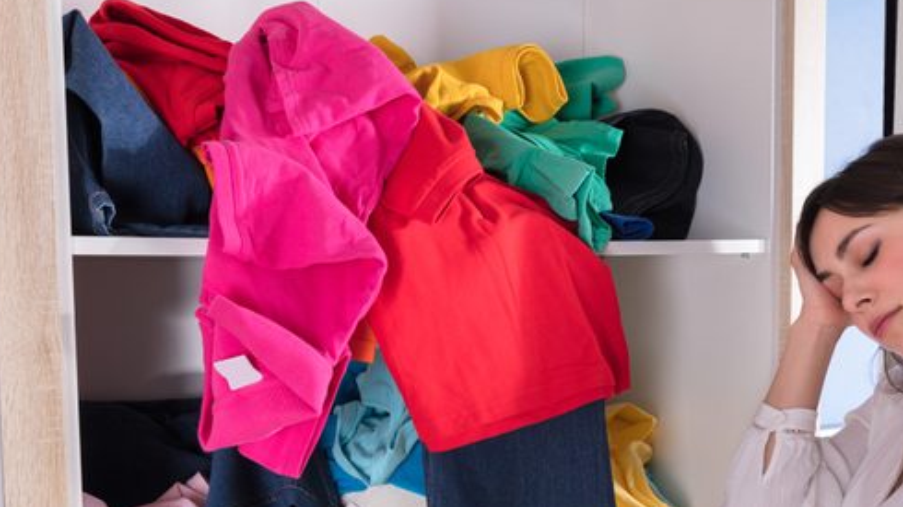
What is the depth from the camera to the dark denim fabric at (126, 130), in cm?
156.7
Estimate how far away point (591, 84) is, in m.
2.156
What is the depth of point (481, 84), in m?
1.951
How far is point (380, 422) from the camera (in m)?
1.896
